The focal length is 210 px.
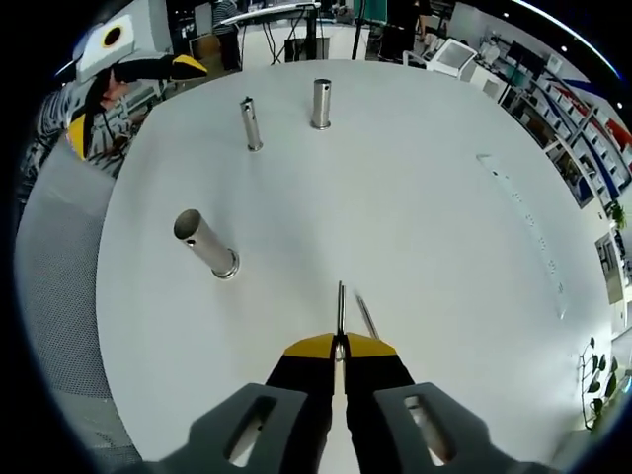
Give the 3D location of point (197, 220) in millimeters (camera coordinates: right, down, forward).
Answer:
(-74, -12, 100)

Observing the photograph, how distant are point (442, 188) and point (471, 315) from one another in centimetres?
14.6

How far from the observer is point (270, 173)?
0.660 ft

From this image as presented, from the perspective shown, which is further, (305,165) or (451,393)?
(305,165)

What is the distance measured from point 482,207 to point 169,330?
35.9 centimetres

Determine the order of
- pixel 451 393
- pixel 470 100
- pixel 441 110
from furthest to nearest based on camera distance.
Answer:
pixel 470 100 → pixel 441 110 → pixel 451 393

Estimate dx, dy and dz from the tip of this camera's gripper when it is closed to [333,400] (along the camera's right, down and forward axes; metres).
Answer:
(-0.001, 0.052, -0.007)

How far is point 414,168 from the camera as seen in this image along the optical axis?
0.223 metres

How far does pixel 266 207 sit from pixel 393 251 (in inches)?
4.69

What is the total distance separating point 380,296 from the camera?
0.156 m

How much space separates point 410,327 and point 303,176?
0.557 ft

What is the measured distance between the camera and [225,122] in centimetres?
24.3

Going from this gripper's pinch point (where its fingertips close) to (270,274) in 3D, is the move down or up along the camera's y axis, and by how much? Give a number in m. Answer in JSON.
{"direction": "up", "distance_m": 0.037}

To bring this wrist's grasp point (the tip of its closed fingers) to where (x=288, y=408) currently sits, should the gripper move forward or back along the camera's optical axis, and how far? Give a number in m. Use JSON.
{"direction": "back", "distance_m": 0.078}

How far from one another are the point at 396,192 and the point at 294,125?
0.513 ft

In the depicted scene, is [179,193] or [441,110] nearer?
[179,193]

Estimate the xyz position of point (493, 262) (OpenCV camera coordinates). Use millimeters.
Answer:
(182, 22, 179)

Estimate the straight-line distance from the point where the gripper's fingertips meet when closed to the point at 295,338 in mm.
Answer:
31

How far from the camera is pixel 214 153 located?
8.35 inches

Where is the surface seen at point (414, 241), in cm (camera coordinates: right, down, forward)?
(7.8, 0.0, 18.0)

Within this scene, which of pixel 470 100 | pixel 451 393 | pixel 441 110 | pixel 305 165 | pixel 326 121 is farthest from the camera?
pixel 470 100

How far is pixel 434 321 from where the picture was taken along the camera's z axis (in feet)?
0.491

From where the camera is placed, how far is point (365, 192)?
0.654 ft

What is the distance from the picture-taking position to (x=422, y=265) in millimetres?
170

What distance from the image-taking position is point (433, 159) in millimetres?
237

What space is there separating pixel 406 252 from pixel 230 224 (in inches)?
6.21

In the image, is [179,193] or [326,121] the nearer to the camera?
[179,193]
